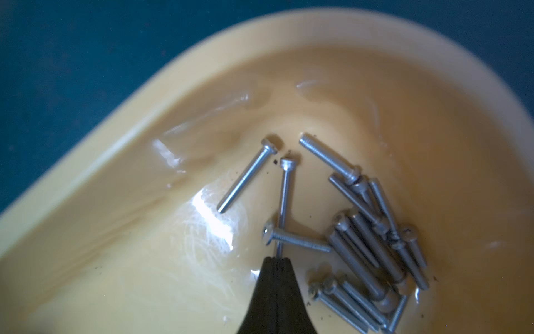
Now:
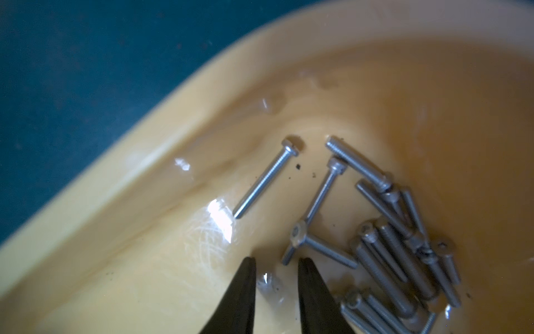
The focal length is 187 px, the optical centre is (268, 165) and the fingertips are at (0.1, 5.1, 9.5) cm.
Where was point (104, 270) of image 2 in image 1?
[92, 264]
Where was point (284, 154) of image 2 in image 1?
[264, 152]
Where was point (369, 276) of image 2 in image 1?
[345, 264]
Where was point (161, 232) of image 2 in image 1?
[147, 226]
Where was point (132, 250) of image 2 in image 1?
[118, 247]
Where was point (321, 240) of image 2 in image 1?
[295, 232]
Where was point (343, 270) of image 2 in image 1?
[320, 259]
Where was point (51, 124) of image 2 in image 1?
[43, 126]
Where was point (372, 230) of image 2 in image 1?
[344, 219]
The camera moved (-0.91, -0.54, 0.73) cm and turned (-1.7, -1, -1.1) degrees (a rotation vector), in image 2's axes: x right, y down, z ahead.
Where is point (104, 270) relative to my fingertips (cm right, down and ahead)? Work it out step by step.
Match in image 1: (92, 264)
Lens distortion: small
With the camera's turn undone = (92, 264) rotated by (1.7, 1, 1.1) degrees = (99, 252)
Shift in y = 252 − 270 = -18 px
Pixels from centre = 252 − 165 = 87 px
Depth = (focal length × move down − pixels from centre × move ahead) ÷ shift = (187 × (-0.54) − 87 × 0.73) ÷ (-18) = (-100.98 − 63.51) ÷ (-18) = -164.49 ÷ (-18) = 9.1 cm
Right of the camera ≈ -8.0 cm
Down from the camera ≈ 4.8 cm
Offset = (right, down, depth) − fingertips = (-8.0, 4.8, 9.1) − (0.1, 5.1, 9.5) = (-8.1, -0.3, -0.4) cm
Would closing now pinch that exact spot? no
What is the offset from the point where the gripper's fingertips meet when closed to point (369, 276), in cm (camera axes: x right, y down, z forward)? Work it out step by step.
Match in image 1: (345, 264)
Lens distortion: small
With the camera's turn undone = (345, 264) rotated by (1.7, 1, 1.1) degrees = (346, 259)
Shift in x = 346 − 369 = -23 px
Pixels from centre = 346 − 268 = 78 px
Depth = (focal length × move right − pixels from centre × move ahead) ÷ shift = (187 × (-0.91) − 78 × 0.73) ÷ (-23) = (-170.17 − 56.94) ÷ (-23) = -227.11 ÷ (-23) = 9.9 cm
Right of the camera ≈ 5.4 cm
Down from the camera ≈ 5.5 cm
Offset = (right, down, depth) − fingertips = (5.4, 5.5, 9.9) − (0.1, 5.1, 9.5) = (5.3, 0.4, 0.4) cm
Would closing now pinch that exact spot? no
